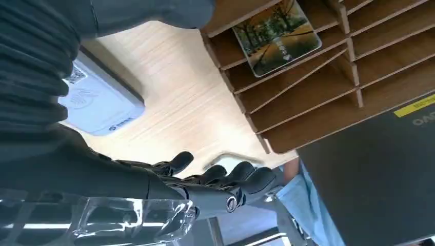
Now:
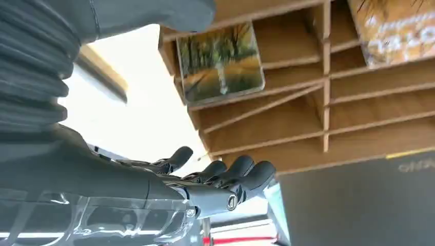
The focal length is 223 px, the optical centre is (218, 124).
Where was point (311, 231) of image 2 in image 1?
[347, 196]
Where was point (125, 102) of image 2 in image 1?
[144, 102]
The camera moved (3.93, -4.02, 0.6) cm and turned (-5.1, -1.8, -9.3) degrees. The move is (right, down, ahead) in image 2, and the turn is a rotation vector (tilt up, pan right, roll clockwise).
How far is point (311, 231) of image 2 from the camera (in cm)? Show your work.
Match in image 1: (347, 196)
Lens distortion: small
Without the rotation = (347, 196) rotated by (5.1, 1.8, 9.3) degrees = (341, 196)
Parallax in y = 196 - 231 = -35 px
Pixels from centre = 196 - 124 = 72 px
Depth = (focal length × move down - pixels from centre × move ahead) / parallax = (223 × (-4.02) - 72 × 0.6) / (-35) = (-896.46 - 43.2) / (-35) = -939.66 / (-35) = 26.8 cm
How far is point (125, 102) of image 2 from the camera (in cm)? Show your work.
Match in image 1: (144, 102)
Lens distortion: small
Without the rotation = (144, 102) rotated by (5.1, 1.8, 9.3) degrees = (157, 71)
Parallax in x = 157 - 125 = 32 px
Pixels from centre = 157 - 218 = -61 px
Depth = (focal length × move right - pixels from centre × move ahead) / parallax = (223 × 3.93 - (-61) × 0.6) / 32 = (876.39 - (-36.6)) / 32 = 912.99 / 32 = 28.5 cm
